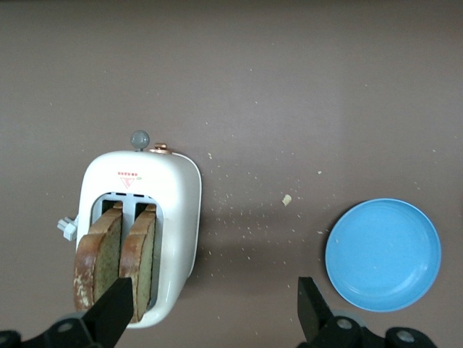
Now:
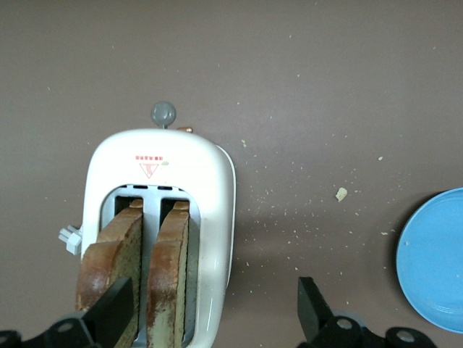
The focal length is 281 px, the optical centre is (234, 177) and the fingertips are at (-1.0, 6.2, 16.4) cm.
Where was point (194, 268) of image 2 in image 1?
[158, 253]
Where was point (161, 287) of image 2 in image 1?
[129, 264]
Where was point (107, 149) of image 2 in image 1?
[97, 166]
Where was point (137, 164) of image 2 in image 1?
[118, 178]
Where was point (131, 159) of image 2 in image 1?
[114, 174]
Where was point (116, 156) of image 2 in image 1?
[104, 171]
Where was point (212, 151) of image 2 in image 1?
[175, 170]
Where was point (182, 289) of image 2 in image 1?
[147, 267]
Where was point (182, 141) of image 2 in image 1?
[152, 162]
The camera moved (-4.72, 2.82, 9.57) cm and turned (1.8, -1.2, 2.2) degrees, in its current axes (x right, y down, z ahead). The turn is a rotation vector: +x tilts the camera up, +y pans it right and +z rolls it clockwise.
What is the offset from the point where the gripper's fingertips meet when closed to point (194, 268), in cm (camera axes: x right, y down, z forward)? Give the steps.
Match in image 1: (158, 253)
Lens distortion: small
With the camera's turn undone = (158, 253) rotated by (-1.8, 1.2, -2.2) degrees = (167, 265)
Disparity in x = 167 − 194 = -27 px
Pixels from centre = 167 − 234 = -67 px
Depth = (focal length × move right − pixels from centre × move ahead) / disparity = (281 × (-4.72) − (-67) × 9.57) / (-27) = (-1326.32 − (-641.19)) / (-27) = -685.13 / (-27) = 25.4 cm
Right of the camera = (x − centre x) × depth / focal length = (194 − 234) × 25.4 / 281 = -3.6 cm
Down from the camera = (y − centre y) × depth / focal length = (268 − 177) × 25.4 / 281 = 8.2 cm
Offset = (right, down, depth) − fingertips = (-3.6, 8.2, 25.4) − (-1.0, 6.2, 16.4) = (-2.6, 2.0, 9.0) cm
Would closing now pinch that exact spot? no
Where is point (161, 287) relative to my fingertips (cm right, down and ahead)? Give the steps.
Match in image 1: (129, 264)
Lens distortion: small
With the camera's turn undone = (129, 264) rotated by (-1.8, 1.2, -2.2) degrees = (138, 277)
Disparity in x = 138 − 161 = -23 px
Pixels from centre = 138 − 234 = -96 px
Depth = (focal length × move right − pixels from centre × move ahead) / disparity = (281 × (-4.72) − (-96) × 9.57) / (-23) = (-1326.32 − (-918.72)) / (-23) = -407.6 / (-23) = 17.7 cm
Right of the camera = (x − centre x) × depth / focal length = (161 − 234) × 17.7 / 281 = -4.6 cm
Down from the camera = (y − centre y) × depth / focal length = (287 − 177) × 17.7 / 281 = 6.9 cm
Offset = (right, down, depth) − fingertips = (-4.6, 6.9, 17.7) − (-1.0, 6.2, 16.4) = (-3.6, 0.7, 1.3) cm
Would closing now pinch that exact spot? maybe
